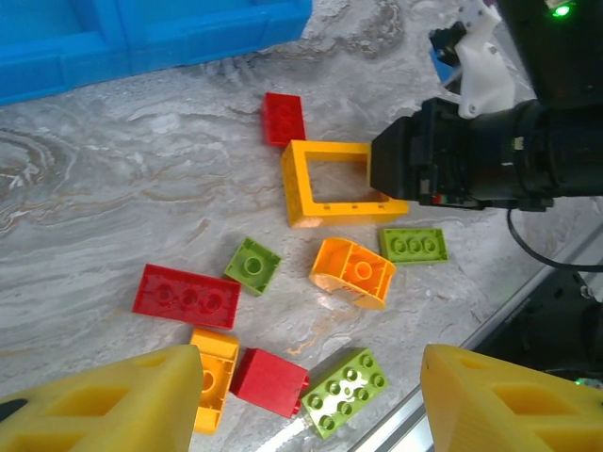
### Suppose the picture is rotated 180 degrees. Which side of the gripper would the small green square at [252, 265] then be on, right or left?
right

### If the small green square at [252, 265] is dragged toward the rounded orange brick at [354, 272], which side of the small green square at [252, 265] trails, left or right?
left

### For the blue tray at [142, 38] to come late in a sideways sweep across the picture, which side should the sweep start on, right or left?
right

